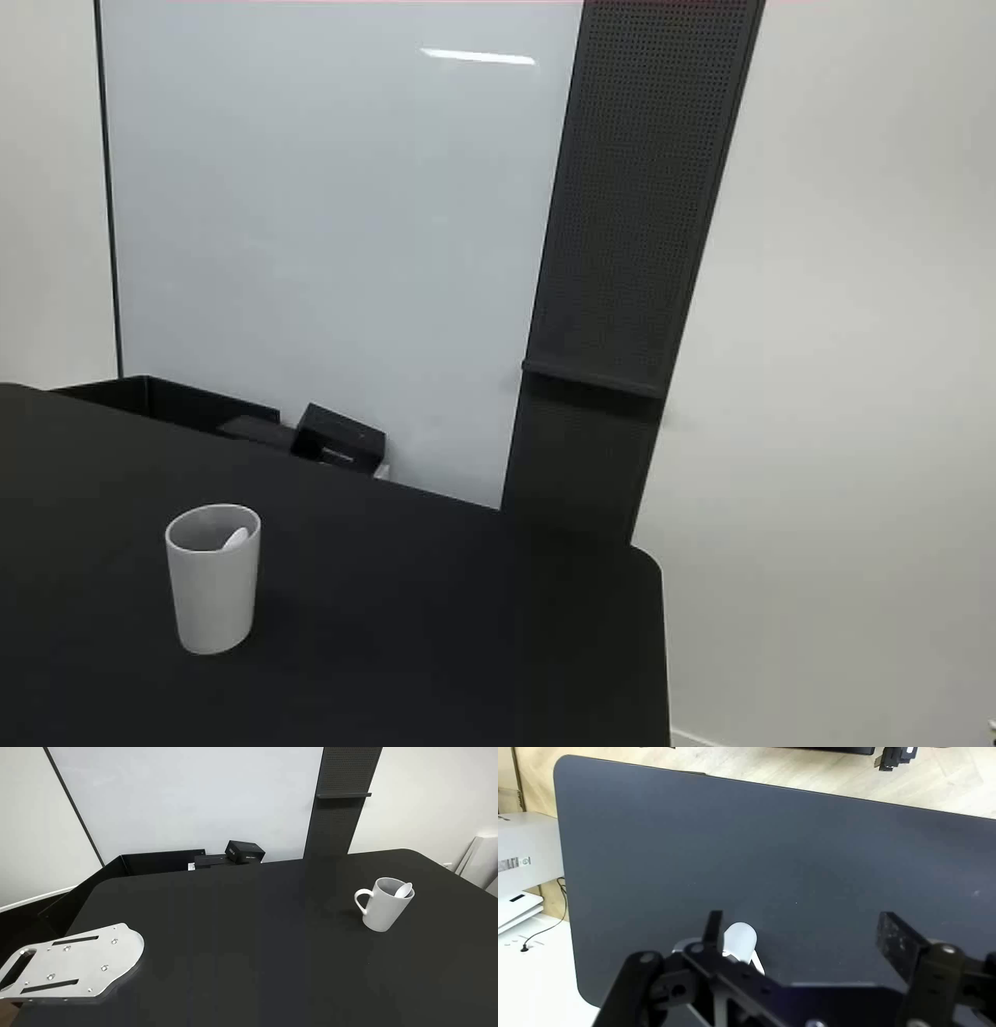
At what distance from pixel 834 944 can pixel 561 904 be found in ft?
5.965

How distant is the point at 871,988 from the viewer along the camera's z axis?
0.315ft

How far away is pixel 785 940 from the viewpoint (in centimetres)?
62.0

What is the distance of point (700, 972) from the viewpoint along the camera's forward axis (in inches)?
4.10

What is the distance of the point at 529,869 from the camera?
4.811 ft

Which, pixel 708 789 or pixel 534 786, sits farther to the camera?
pixel 534 786

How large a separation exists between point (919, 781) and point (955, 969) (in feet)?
3.946

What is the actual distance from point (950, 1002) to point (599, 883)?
0.752 metres

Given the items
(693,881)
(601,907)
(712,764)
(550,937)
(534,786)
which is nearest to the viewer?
(693,881)

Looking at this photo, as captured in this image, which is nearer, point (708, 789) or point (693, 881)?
point (708, 789)

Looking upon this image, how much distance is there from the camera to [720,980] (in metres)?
0.091

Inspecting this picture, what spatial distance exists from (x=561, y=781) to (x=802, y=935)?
627 mm

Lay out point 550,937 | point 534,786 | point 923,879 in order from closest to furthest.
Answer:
point 923,879
point 534,786
point 550,937

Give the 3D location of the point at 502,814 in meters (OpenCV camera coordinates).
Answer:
(-1.286, -0.387, 1.493)

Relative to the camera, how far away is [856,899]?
0.550 metres

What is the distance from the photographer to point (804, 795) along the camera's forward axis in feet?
1.671

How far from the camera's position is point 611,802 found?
617 mm

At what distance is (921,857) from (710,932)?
488mm

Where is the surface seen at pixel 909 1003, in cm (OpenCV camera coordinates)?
(4.3, 3.1, 7.7)

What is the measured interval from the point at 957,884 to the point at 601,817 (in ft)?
2.358

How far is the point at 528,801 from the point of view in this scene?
1.593 m

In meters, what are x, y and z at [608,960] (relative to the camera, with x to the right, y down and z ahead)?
(-0.385, 0.198, 0.783)
